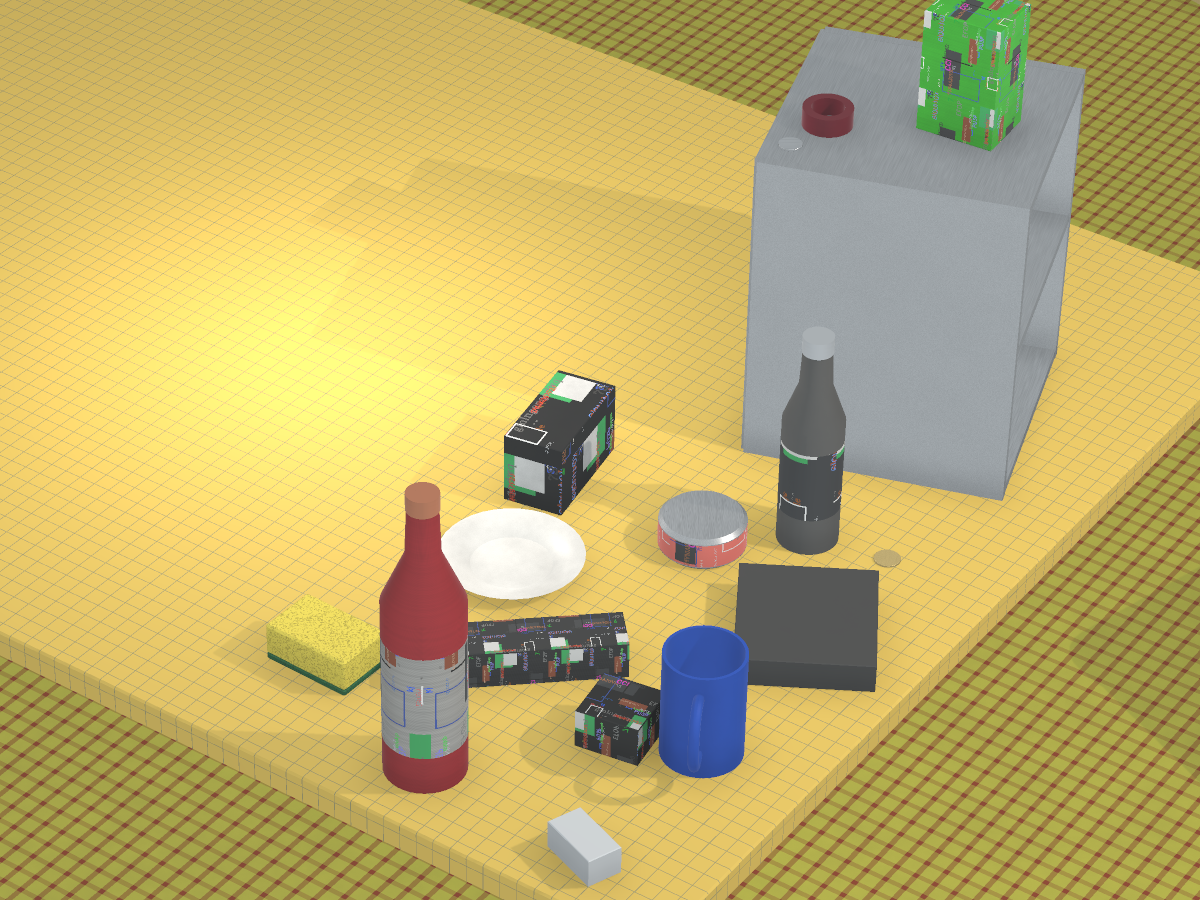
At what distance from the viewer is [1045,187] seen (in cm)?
401.4

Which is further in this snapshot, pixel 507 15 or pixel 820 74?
pixel 507 15

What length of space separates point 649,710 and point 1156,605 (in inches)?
66.66

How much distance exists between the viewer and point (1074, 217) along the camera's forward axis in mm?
5889

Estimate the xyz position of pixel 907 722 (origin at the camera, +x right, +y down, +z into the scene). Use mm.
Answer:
(375, 332, 4967)

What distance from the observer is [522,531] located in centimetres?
386.6

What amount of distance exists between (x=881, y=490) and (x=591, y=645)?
16.06 inches

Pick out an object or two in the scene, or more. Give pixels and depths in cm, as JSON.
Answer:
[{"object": "mug", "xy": [703, 701], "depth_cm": 353.1}]

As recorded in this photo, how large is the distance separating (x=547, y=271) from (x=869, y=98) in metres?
0.493

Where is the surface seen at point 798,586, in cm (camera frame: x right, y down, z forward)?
(18.3, 12.6, 376.8)

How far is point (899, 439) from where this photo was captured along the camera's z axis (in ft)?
12.875

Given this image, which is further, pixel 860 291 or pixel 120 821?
pixel 120 821

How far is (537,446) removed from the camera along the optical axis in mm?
3863

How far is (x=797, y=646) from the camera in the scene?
3696 millimetres

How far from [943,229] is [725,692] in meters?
0.519

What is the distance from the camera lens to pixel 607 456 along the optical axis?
3975mm

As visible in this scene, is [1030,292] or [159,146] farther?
[159,146]

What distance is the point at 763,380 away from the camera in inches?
154.78
